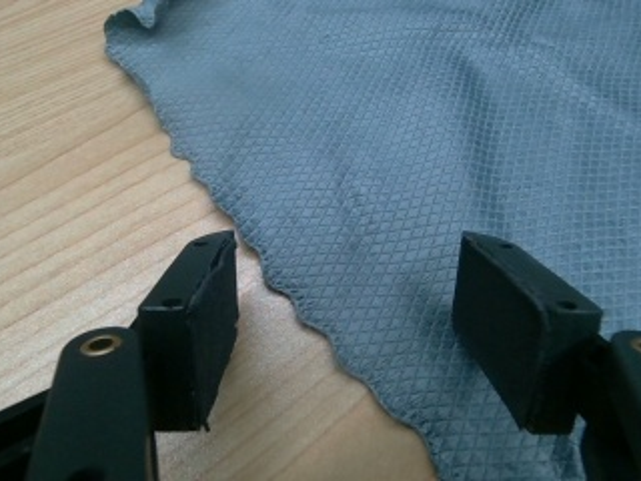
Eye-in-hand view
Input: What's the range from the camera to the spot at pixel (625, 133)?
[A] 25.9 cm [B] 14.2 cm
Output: B
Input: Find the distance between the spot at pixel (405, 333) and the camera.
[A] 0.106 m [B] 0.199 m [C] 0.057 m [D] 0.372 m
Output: A
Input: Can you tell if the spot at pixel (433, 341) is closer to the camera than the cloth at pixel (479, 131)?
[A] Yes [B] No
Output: A
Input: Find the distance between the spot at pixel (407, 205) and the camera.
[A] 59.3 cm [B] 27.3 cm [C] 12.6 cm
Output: C
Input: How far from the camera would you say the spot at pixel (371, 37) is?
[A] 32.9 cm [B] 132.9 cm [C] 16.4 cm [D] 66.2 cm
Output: C
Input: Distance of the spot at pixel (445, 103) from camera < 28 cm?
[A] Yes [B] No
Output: A
